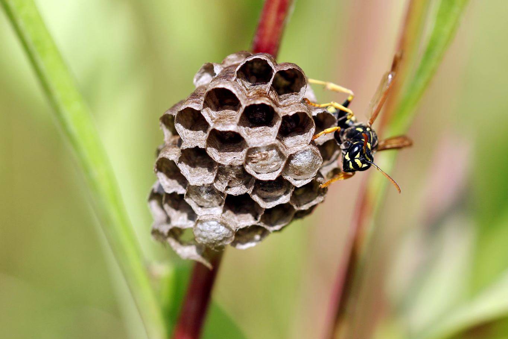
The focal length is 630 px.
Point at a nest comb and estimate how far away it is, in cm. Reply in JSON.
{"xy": [241, 157], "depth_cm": 8.4}
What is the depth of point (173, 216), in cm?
8.8
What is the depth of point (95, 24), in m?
0.124
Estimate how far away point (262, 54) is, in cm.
7.8
